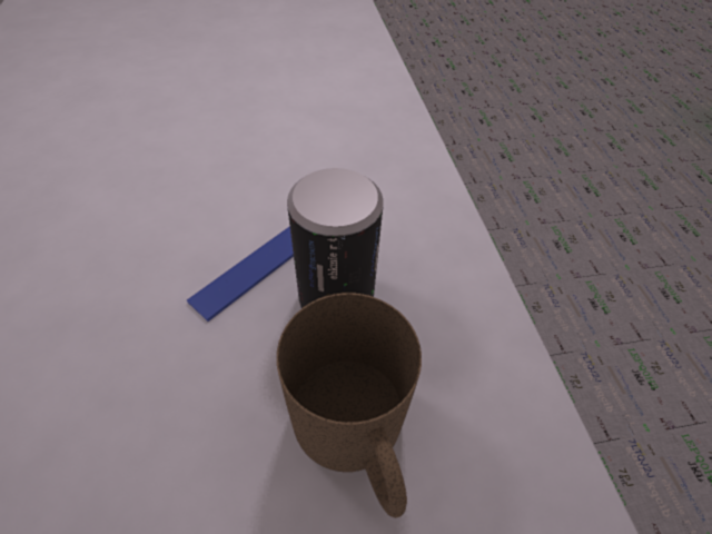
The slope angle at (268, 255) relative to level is 0°.
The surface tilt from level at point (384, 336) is 89°.
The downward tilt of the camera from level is 51°.
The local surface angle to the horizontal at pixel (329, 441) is 89°.
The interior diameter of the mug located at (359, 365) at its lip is 3 inches.
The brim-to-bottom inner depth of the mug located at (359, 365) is 4 inches.
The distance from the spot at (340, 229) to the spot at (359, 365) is 5 inches.
